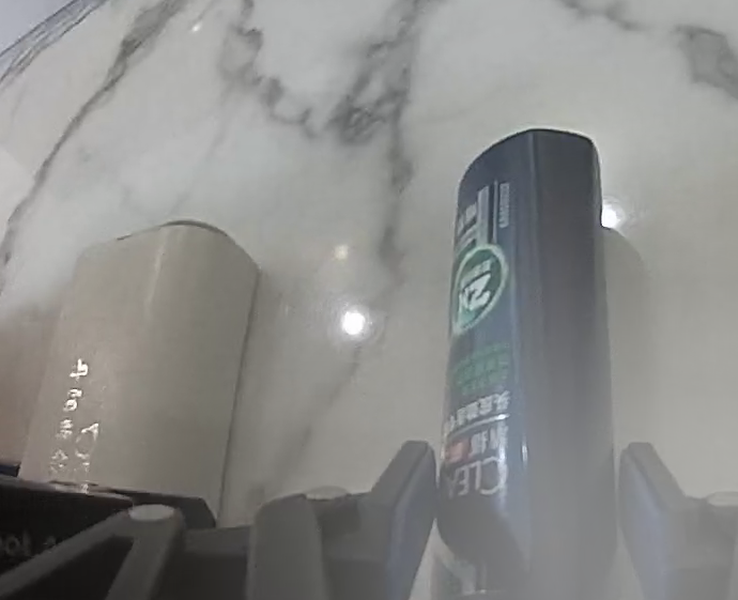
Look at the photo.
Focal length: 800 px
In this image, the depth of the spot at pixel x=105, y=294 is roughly 23 centimetres.
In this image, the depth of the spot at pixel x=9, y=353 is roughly 30 centimetres.
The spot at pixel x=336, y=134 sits 26 centimetres from the camera.
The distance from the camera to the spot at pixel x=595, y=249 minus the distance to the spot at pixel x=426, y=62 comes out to -11 centimetres.
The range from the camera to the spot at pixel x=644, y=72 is 21 centimetres.
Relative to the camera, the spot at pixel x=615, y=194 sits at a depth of 20 centimetres.
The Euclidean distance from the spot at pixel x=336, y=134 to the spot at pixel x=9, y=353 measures 16 centimetres.
